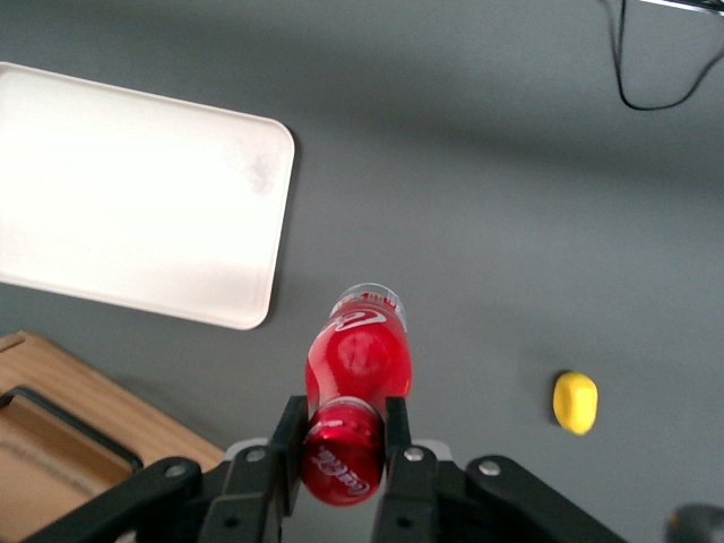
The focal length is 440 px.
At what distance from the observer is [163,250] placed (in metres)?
0.559

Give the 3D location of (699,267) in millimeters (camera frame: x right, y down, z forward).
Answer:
(436, -6, 566)

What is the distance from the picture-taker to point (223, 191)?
0.545 metres

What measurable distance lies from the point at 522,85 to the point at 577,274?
0.816 feet

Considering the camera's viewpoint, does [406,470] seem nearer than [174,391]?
Yes

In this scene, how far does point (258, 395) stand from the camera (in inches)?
23.61

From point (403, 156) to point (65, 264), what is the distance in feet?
1.504

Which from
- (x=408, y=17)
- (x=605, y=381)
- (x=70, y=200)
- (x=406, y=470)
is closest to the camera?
(x=406, y=470)

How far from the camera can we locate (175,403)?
0.602 metres

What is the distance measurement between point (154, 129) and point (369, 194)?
0.902 ft

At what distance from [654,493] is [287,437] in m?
0.730

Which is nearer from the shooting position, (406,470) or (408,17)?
(406,470)

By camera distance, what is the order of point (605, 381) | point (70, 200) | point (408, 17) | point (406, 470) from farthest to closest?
1. point (605, 381)
2. point (70, 200)
3. point (408, 17)
4. point (406, 470)

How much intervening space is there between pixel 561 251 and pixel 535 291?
61mm

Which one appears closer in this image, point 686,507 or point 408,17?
point 408,17

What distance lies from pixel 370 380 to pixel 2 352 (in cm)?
57.0

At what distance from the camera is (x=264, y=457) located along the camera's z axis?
10.9 centimetres

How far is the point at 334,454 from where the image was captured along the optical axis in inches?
5.15

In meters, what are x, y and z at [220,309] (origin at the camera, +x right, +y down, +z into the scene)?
(-0.194, 0.049, 0.574)

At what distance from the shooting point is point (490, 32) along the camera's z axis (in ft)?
1.670

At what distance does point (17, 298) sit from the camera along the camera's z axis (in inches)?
22.54

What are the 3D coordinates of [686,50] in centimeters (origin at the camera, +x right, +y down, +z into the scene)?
(37.9, -26.4, 51.4)

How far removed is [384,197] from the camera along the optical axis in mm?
547
